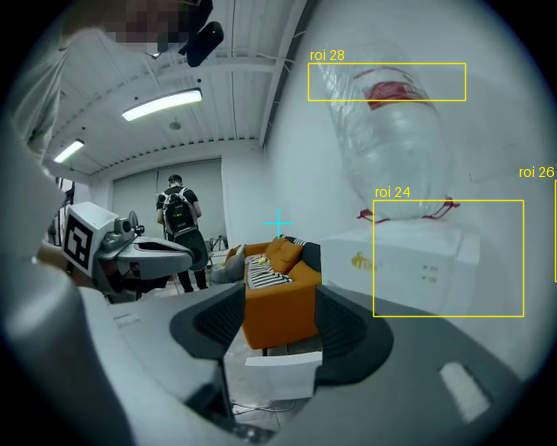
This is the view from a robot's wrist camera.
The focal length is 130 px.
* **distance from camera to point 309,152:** 1.1m
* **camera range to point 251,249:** 2.1m
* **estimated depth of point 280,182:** 2.1m
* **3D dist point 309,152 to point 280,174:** 1.0m
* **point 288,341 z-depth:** 0.6m
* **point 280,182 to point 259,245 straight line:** 1.1m
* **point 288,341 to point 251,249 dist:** 1.6m
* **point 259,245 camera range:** 2.1m
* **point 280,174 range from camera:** 2.0m
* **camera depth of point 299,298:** 0.6m
